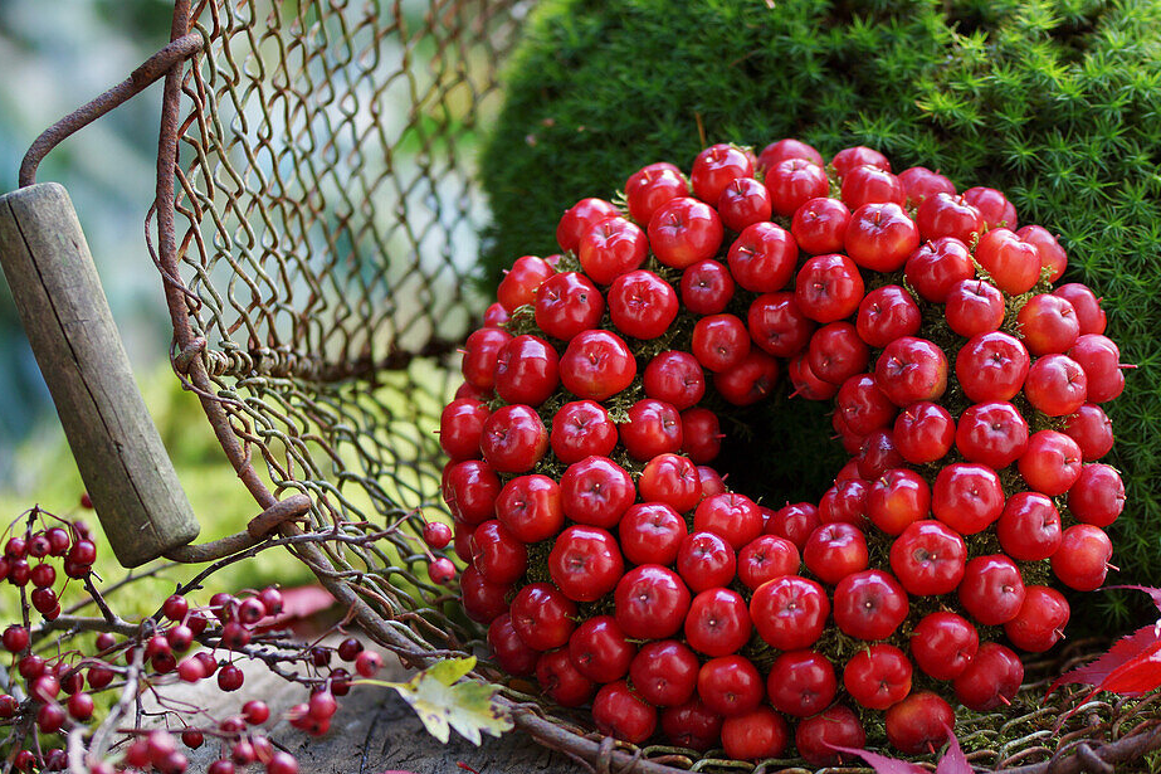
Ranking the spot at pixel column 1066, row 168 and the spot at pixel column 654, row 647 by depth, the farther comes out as the spot at pixel column 1066, row 168.
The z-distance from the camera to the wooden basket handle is 455 mm.
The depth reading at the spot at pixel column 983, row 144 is 537 mm.
